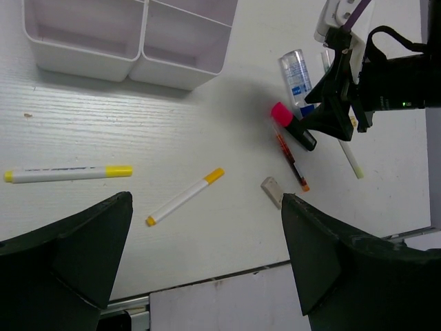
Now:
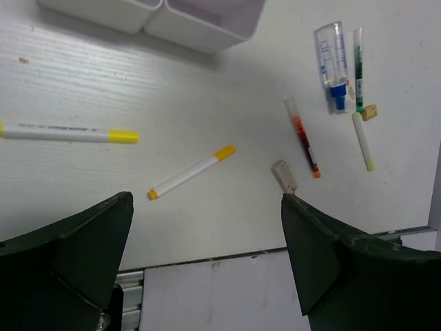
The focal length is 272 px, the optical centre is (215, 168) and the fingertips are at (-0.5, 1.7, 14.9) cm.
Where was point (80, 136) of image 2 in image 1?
[80, 174]
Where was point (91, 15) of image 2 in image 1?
[83, 71]
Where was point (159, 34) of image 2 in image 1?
[143, 79]
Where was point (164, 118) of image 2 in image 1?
[154, 151]
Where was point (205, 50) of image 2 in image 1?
[185, 87]
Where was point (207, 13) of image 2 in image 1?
[183, 56]
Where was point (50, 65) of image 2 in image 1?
[50, 116]
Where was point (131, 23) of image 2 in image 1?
[117, 73]
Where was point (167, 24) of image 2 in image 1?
[148, 70]
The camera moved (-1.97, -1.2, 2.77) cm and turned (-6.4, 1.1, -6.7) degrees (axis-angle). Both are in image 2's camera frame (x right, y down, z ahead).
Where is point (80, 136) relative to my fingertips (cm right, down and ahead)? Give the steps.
Same point in image 1: (80, 174)
Lens distortion: small
Corrected for the turn = (80, 174) rotated by (6.4, -1.1, 6.7) degrees = (74, 127)
Disparity in y = 127 - 136 = -9 px, too small to triangulate
Estimated depth ≈ 26.4 cm
Right of the camera = (x - centre x) · depth / focal length = (80 - 215) · 26.4 / 272 = -13.1 cm
Down from the camera = (y - centre y) · depth / focal length = (136 - 168) · 26.4 / 272 = -3.1 cm
From the fingertips = (right, down, depth) - fingertips = (-13.1, -3.1, 26.4) - (-0.5, 1.7, 14.9) = (-12.6, -4.8, 11.5) cm
Between the fingers? no
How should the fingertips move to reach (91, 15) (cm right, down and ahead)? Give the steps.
Same point in image 1: (83, 71)
Lens distortion: small
Corrected for the turn = (83, 71) rotated by (6.4, -1.1, 6.7) degrees = (84, 18)
Disparity in x = 84 - 91 = -7 px, too small to triangulate
Estimated depth ≈ 24.2 cm
Right of the camera ≈ -11.2 cm
Down from the camera ≈ -13.8 cm
From the fingertips = (right, down, depth) - fingertips = (-11.2, -13.8, 24.2) - (-0.5, 1.7, 14.9) = (-10.7, -15.5, 9.3) cm
Between the fingers? no
